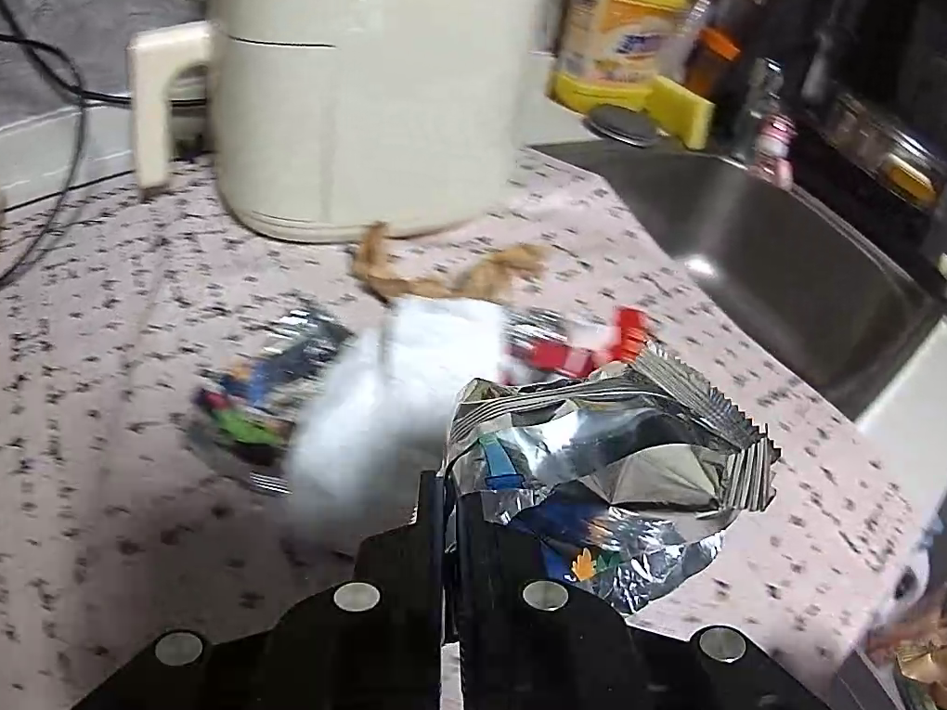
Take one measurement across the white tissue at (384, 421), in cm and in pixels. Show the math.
True size: about 12.2 cm
Opposite edges: (307, 542), (462, 299)
Size in the image = sqrt((462 - 307)^2 + (542 - 299)^2) = 288 px
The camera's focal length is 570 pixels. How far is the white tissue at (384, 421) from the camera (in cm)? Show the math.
Depth = focal length * true size / size in the image = 570 * 12.2 / 288 = 24.1 cm
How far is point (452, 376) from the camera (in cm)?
22.5
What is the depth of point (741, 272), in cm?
62.9
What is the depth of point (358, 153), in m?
0.311
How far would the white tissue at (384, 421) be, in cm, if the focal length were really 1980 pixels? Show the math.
Depth = focal length * true size / size in the image = 1980 * 12.2 / 288 = 83.9 cm
